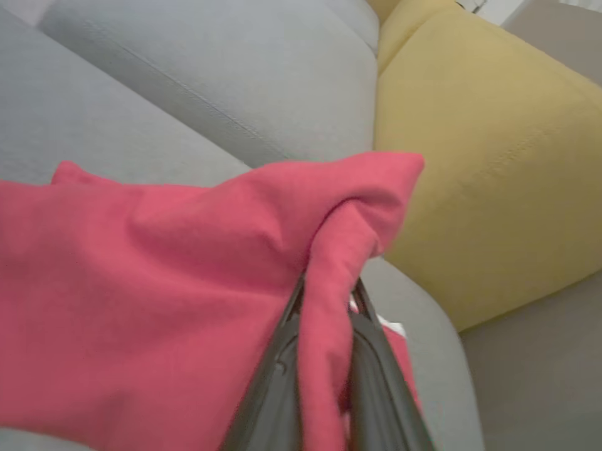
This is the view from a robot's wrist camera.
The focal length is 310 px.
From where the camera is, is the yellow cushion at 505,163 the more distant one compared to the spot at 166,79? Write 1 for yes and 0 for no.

0

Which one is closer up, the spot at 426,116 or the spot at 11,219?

The spot at 11,219 is closest.

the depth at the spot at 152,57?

45.7 cm or so.

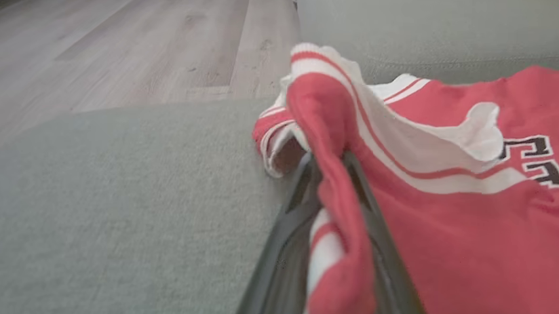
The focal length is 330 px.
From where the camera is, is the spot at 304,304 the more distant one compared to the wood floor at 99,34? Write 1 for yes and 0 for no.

0

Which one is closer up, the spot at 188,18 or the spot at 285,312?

The spot at 285,312 is closest.

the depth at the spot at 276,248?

7.1 cm or so.

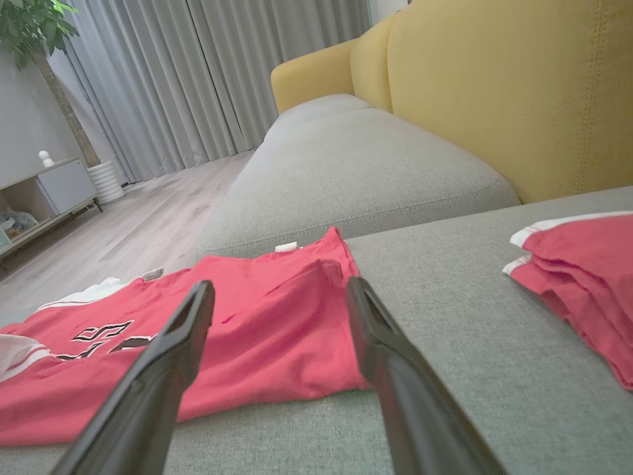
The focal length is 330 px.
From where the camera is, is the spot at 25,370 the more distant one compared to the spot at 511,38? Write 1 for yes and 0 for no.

0

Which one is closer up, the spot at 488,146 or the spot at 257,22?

The spot at 488,146 is closest.

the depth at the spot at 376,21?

287.9 cm or so.

